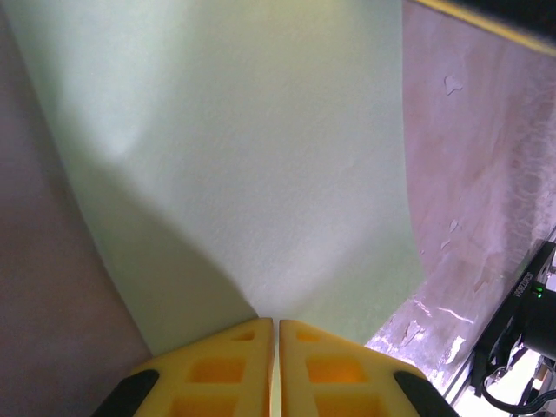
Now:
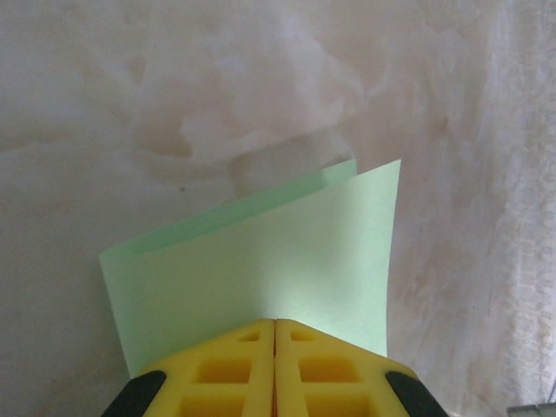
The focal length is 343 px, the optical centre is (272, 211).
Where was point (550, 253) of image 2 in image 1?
out of view
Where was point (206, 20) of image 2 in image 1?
out of view
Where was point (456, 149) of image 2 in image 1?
out of view
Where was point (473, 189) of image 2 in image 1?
out of view
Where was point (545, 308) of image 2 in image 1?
out of view
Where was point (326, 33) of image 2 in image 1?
out of view
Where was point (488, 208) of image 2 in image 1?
out of view
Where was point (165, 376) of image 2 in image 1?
on the gripper
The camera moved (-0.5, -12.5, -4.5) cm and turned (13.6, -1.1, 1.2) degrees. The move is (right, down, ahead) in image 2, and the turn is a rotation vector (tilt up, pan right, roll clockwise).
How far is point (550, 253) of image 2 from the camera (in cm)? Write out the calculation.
Same point in image 1: out of view, so can't triangulate
Estimated depth ≈ 36.9 cm
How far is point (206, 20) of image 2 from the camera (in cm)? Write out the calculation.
Same point in image 1: out of view, so can't triangulate
Estimated depth ≈ 8.8 cm
